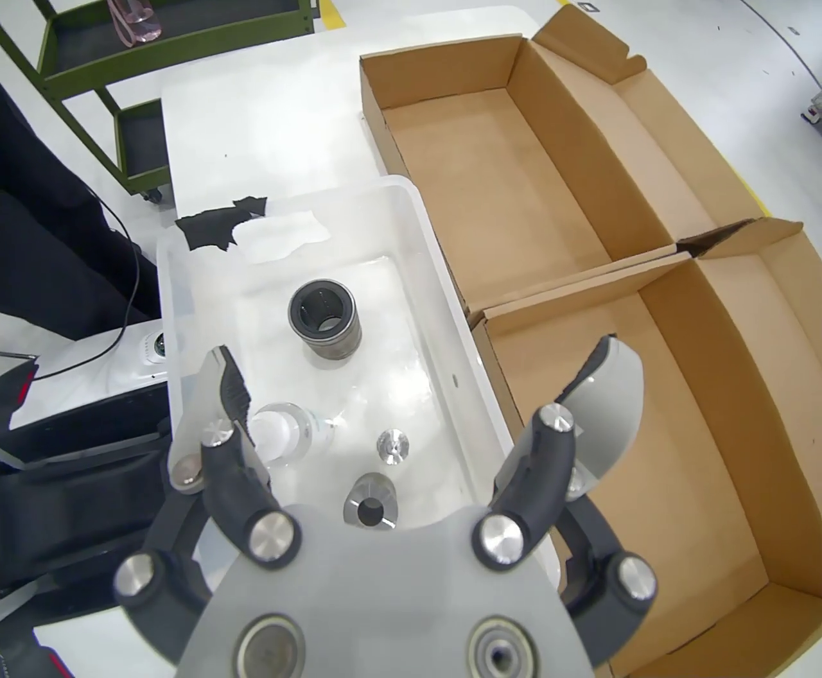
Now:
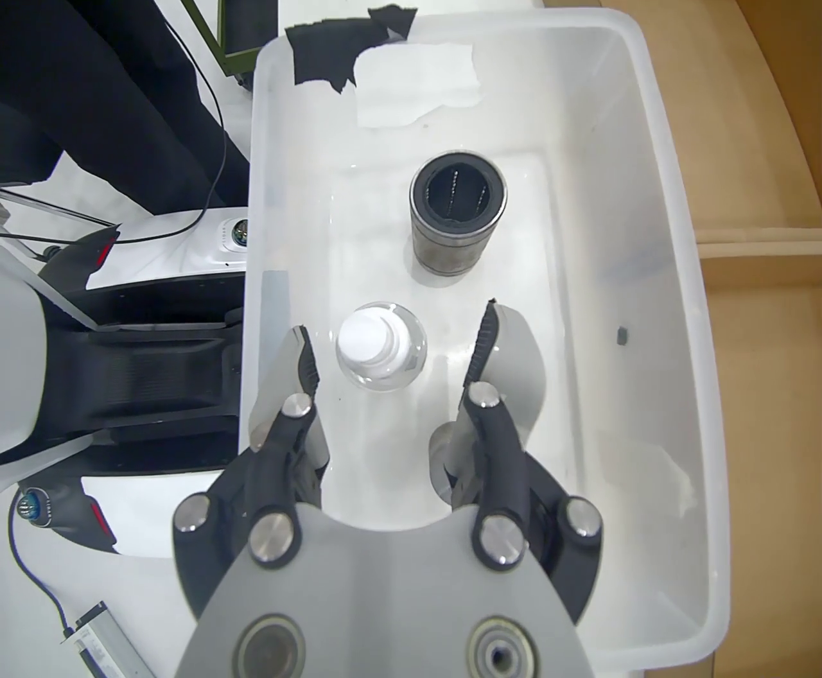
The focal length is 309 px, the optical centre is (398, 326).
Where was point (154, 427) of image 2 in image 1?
[99, 560]
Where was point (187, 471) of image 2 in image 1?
hidden
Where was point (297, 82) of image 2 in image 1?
[191, 249]
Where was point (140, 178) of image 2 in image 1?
[56, 311]
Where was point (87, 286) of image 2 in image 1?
[10, 426]
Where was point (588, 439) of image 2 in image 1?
[468, 457]
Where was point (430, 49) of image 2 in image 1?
[283, 217]
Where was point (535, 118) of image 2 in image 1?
[377, 236]
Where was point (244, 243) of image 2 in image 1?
[166, 356]
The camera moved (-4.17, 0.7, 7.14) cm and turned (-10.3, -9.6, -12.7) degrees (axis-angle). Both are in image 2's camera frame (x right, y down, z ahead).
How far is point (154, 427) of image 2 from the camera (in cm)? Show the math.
Same point in image 1: (99, 560)
Lens distortion: too large to triangulate
Estimated depth ≈ 53.2 cm
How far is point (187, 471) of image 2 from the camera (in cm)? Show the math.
Same point in image 1: hidden, so can't triangulate
Estimated depth ≈ 45.5 cm
